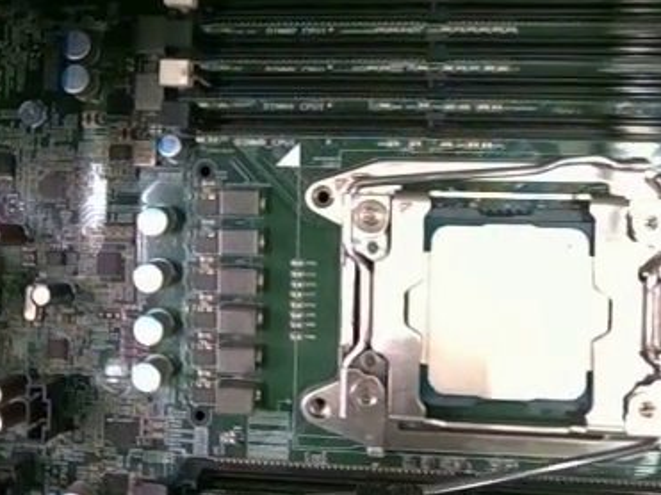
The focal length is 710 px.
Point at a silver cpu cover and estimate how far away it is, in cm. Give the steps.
Pixel: (476, 300)
Edges: (504, 454), (509, 163)
Size in the image = √((509 - 504)² + (454 - 163)²) = 291 px
Physical size ≈ 7.4 cm
Depth = focal length × physical size / size in the image = 710 × 7.4 / 291 = 18.1 cm
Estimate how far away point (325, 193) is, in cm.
19.0
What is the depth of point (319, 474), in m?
0.186
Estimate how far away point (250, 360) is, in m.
0.184
